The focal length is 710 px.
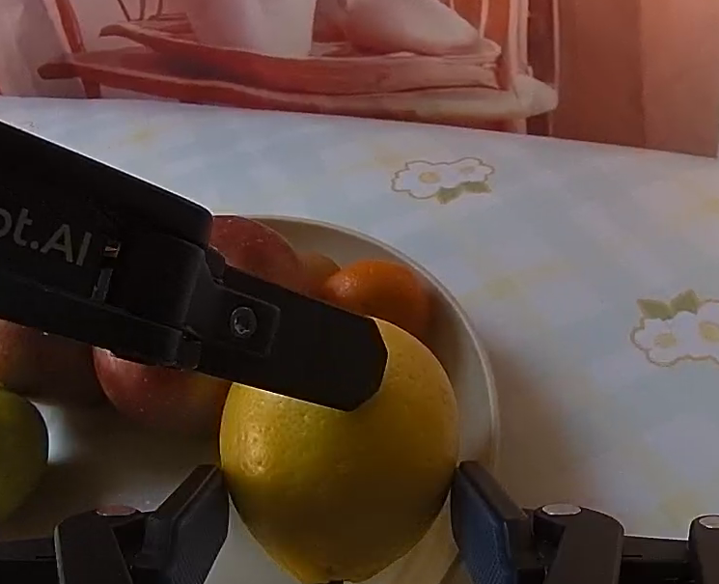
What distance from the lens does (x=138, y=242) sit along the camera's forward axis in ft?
0.245

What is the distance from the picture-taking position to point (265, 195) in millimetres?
332

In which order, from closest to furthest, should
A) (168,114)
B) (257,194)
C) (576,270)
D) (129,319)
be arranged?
(129,319)
(576,270)
(257,194)
(168,114)

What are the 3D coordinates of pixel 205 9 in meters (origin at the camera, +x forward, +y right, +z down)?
(0.497, -0.113, -0.209)

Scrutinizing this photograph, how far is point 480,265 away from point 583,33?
0.217 m

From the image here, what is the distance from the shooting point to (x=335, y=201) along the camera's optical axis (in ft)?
1.053

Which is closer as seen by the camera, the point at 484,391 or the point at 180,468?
the point at 484,391

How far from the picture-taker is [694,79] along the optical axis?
39.9cm

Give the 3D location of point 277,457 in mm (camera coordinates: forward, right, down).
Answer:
(124, -14, 29)

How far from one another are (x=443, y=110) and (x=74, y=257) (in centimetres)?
42.7

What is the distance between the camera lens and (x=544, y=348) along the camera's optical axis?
0.784 ft

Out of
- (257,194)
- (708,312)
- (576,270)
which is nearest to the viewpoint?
(708,312)

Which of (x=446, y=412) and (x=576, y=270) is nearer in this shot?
(x=446, y=412)

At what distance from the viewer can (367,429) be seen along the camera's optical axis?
12.4 cm

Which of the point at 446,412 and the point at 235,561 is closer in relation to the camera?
the point at 446,412

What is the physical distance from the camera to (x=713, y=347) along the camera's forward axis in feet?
0.743

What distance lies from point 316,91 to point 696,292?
0.327 meters

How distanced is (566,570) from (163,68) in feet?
1.835

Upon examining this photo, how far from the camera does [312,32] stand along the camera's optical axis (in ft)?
1.536

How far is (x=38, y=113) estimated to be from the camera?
0.460m

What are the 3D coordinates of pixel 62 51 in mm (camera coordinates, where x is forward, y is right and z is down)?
(597, -271, -222)

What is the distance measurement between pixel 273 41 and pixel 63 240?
0.452 meters

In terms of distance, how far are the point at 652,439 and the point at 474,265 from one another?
3.95 inches
